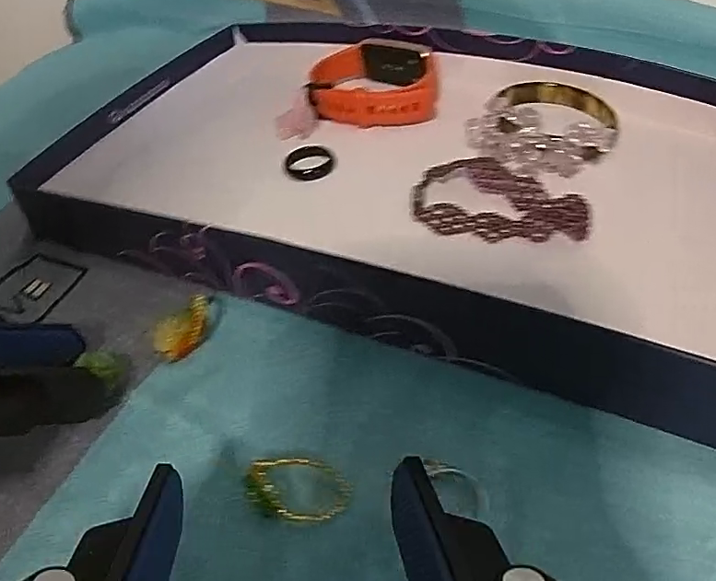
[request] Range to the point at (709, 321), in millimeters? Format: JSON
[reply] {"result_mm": 160}
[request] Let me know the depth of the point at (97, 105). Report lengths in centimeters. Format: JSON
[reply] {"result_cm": 34.4}
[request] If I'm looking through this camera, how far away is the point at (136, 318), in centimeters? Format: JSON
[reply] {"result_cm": 18.8}
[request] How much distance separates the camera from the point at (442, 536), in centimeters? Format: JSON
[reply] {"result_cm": 8.9}
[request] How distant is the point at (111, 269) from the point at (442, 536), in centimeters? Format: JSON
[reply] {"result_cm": 17.3}
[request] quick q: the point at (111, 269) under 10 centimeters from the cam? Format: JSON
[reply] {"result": false}
